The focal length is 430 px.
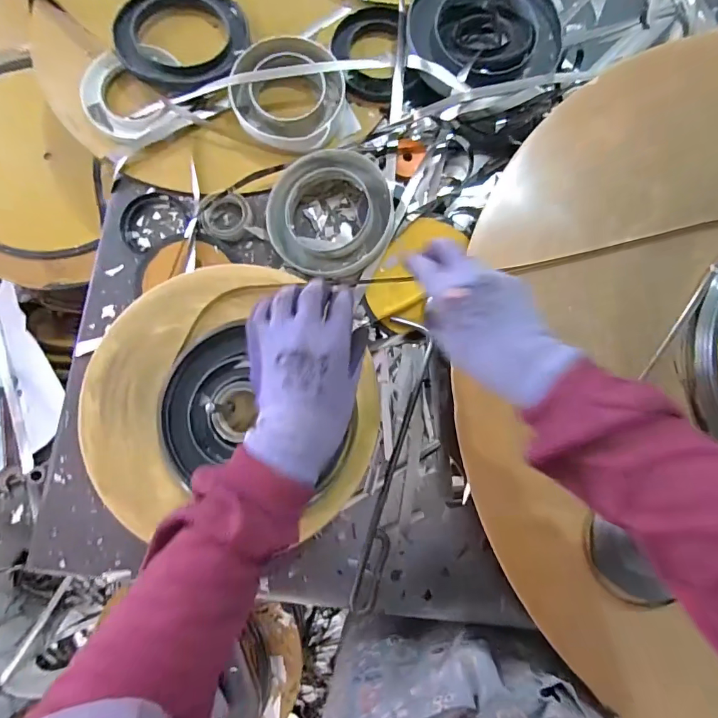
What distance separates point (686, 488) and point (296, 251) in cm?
42.3

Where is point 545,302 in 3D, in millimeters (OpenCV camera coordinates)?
(200, -61, 444)

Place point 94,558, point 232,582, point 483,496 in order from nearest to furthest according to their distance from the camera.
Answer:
point 232,582, point 483,496, point 94,558

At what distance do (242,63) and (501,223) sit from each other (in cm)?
36.3

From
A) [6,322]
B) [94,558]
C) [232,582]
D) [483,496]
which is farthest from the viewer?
[6,322]

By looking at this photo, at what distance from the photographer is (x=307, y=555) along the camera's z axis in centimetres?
46.9

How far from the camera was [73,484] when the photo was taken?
0.483 m

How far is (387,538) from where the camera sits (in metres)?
0.470

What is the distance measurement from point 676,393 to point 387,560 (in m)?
0.355

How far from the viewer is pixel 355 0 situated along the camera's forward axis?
0.564 m

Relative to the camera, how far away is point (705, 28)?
532 mm

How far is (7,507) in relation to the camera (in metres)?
0.662

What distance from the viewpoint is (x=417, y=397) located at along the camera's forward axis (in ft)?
1.602

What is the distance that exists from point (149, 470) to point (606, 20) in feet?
2.603

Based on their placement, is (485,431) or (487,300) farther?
(485,431)

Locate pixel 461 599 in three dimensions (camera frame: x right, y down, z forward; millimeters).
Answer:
(112, 258, 459)

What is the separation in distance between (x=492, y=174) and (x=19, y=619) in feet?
3.843

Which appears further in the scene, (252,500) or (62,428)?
(62,428)

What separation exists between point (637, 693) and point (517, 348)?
1.150ft

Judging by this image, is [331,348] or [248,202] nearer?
[331,348]

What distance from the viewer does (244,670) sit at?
0.673 metres

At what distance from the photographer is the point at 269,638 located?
2.418 ft

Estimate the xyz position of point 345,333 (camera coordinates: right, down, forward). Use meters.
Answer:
(-0.009, -0.020, 0.327)
